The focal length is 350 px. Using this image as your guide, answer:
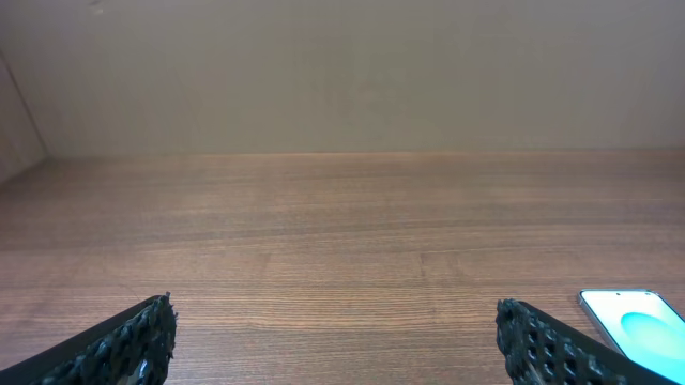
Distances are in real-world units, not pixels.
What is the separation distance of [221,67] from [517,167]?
0.512 metres

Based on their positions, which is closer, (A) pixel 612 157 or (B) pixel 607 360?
(B) pixel 607 360

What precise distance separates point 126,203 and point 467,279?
46.4 centimetres

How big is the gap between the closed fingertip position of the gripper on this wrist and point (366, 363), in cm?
20.4

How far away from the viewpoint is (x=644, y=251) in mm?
379

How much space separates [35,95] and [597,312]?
0.850 metres

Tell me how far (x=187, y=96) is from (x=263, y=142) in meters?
0.147

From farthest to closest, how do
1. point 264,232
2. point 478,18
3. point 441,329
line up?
point 478,18 > point 264,232 > point 441,329

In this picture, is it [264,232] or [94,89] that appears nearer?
[264,232]

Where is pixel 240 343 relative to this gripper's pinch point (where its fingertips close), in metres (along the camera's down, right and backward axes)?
(0.093, -0.086, -0.195)

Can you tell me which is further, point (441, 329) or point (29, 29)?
point (29, 29)

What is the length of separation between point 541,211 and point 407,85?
0.929 ft

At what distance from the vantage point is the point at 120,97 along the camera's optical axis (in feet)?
1.937

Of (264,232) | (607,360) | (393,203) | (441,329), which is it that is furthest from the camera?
(393,203)

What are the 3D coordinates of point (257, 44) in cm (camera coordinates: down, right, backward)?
(-23.6, -13.6, -54.5)

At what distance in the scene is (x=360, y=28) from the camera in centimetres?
53.3

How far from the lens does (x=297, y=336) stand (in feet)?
0.968

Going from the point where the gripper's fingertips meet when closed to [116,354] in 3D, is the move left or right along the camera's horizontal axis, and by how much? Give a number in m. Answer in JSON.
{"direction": "left", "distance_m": 0.047}

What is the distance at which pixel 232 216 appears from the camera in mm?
459

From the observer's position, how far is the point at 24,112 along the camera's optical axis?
0.603 meters

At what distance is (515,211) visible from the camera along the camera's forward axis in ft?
1.489

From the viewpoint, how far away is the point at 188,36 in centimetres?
54.1

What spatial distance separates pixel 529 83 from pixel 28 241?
0.752m

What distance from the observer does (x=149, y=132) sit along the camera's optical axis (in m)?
0.621

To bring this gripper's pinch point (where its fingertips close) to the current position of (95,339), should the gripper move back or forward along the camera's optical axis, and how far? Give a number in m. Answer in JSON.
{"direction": "back", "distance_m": 0.028}

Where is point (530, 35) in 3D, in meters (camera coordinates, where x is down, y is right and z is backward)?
(-0.246, 0.292, -0.536)

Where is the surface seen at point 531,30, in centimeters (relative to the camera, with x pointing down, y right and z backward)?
(-25.3, 29.1, -53.2)
